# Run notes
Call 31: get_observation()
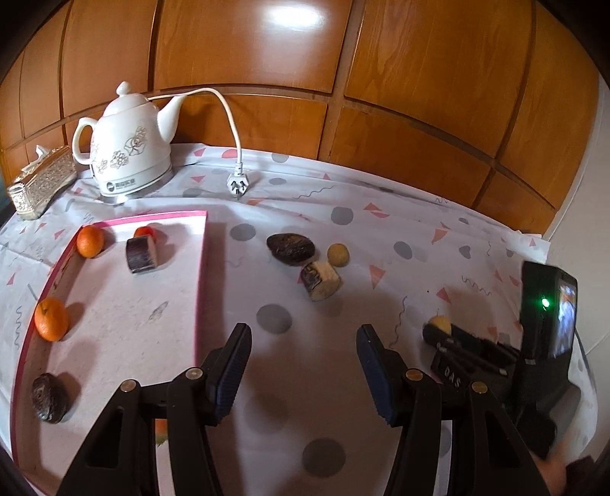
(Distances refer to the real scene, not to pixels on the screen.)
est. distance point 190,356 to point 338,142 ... 414 millimeters
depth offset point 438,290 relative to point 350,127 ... -105 millimeters
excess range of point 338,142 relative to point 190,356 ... 239 millimeters
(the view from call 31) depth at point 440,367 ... 136 millimeters
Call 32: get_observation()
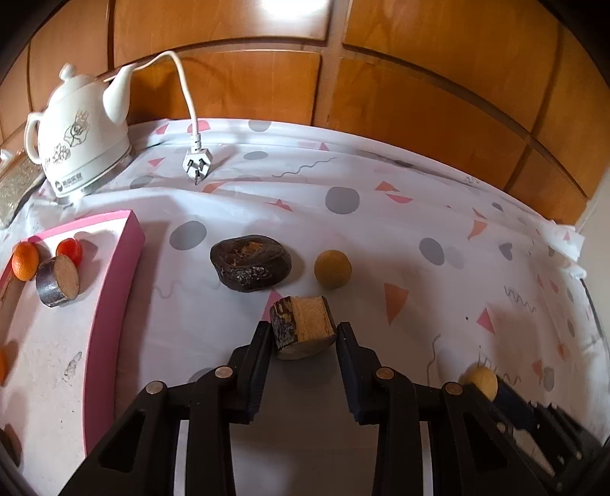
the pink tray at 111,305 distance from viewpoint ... 99 millimeters
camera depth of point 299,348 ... 106 millimeters
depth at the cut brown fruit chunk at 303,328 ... 104 millimeters
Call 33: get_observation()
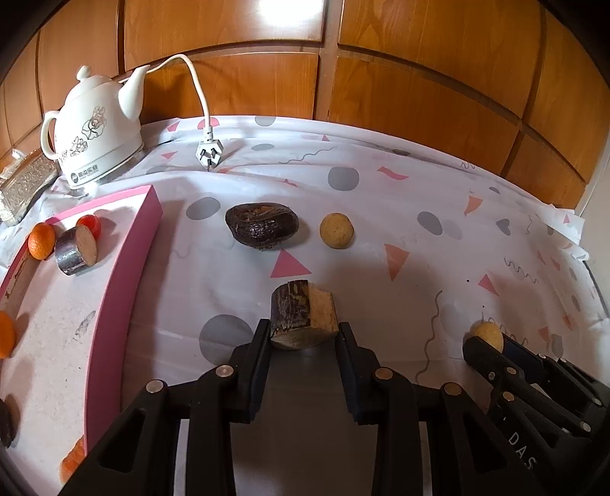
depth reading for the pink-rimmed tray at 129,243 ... 115 millimeters
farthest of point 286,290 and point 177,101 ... point 177,101
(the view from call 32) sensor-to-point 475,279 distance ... 187 millimeters
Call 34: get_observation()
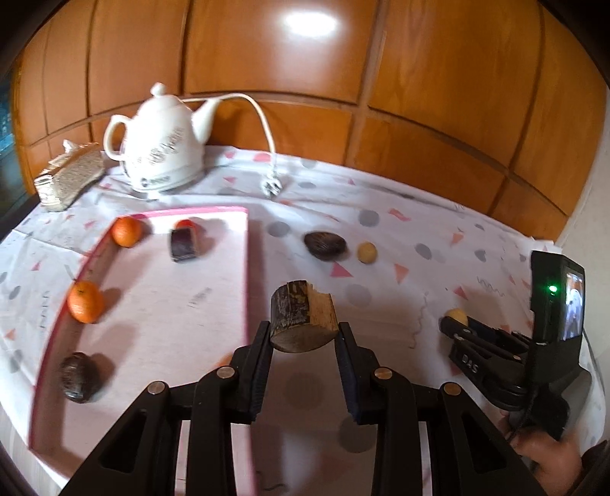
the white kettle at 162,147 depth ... 279 millimeters
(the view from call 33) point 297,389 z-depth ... 102 millimeters
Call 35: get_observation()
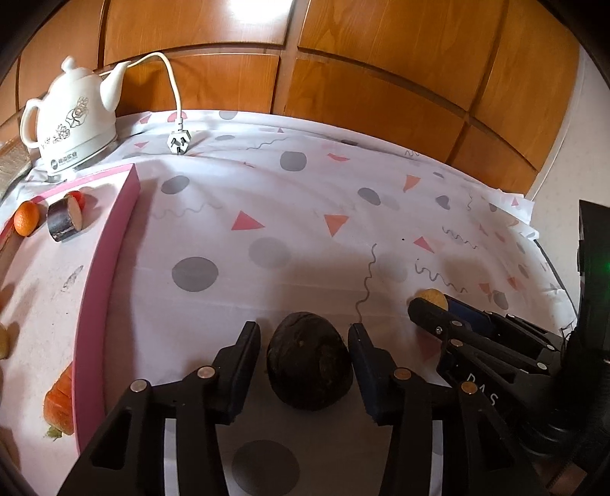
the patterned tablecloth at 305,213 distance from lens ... 210 millimeters
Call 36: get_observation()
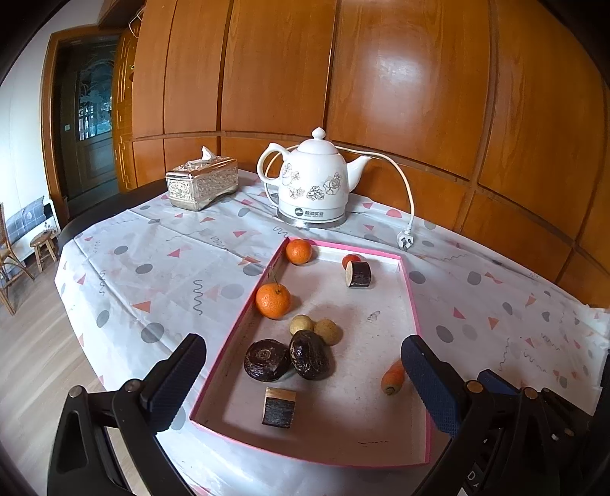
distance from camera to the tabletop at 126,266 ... 311 millimeters
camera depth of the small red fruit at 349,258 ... 338 millimeters
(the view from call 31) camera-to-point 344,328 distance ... 203 millimeters
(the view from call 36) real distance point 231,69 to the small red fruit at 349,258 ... 689 millimeters
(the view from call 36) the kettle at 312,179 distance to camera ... 411 millimeters
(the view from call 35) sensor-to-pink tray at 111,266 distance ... 114 millimeters
